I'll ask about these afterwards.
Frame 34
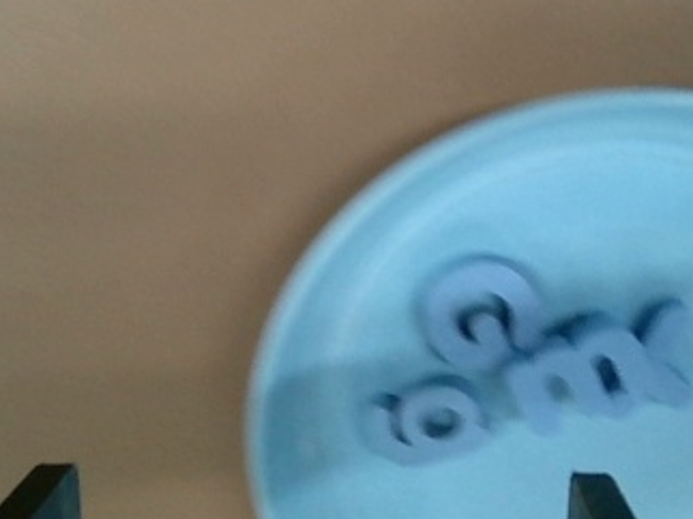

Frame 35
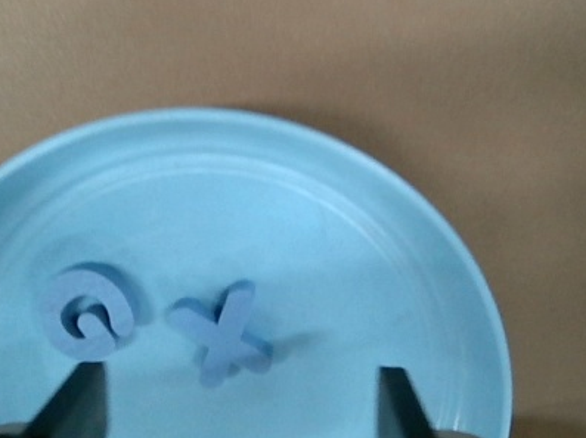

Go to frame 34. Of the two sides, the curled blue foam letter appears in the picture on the right.
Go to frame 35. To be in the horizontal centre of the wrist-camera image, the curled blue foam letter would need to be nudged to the right.
